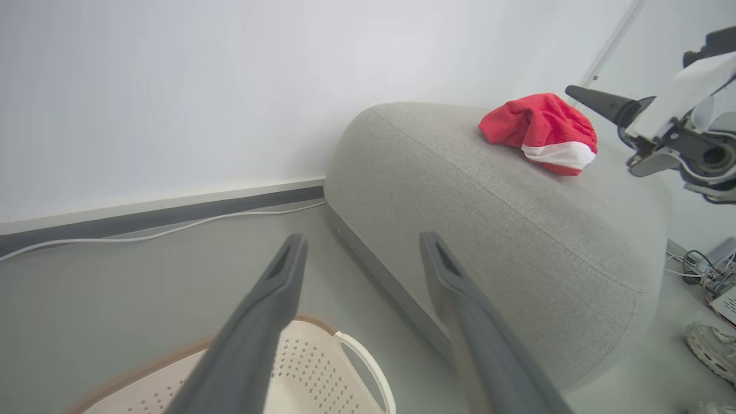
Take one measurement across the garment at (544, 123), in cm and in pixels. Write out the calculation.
Actual span: about 10.3 cm
Edges: (528, 159), (557, 97)
Span in pixels = sqrt((557 - 528)^2 + (159 - 97)^2) = 68 px
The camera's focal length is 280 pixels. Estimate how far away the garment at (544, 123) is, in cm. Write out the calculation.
Distance from the camera = focal length * actual span / span in pixels = 280 * 10.3 / 68 = 42.4 cm
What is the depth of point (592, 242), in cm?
33.6
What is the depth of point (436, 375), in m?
0.519
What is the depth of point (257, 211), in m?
0.699
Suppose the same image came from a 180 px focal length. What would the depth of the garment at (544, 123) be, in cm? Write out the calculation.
Distance from the camera = focal length * actual span / span in pixels = 180 * 10.3 / 68 = 27.3 cm
